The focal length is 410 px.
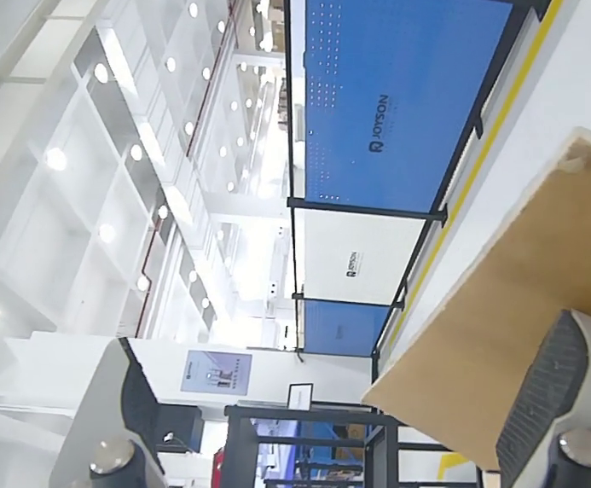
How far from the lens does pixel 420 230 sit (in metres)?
3.07

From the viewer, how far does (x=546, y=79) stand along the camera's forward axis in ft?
5.73

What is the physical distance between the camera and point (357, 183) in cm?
284.3

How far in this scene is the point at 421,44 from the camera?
2087mm

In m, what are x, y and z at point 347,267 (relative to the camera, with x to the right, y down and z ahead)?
(0.394, 0.267, 3.517)

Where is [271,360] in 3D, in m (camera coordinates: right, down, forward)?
(-0.293, 1.242, 4.114)

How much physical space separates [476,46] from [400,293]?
7.189 feet

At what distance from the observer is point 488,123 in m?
2.36

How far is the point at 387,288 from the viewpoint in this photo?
12.070 feet

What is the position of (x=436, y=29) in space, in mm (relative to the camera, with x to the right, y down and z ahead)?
(649, -1002, 2021)

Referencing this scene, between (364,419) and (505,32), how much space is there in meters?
1.99

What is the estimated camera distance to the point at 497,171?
2.16m

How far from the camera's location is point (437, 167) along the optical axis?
2660 mm

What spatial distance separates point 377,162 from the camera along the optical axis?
269.4 cm
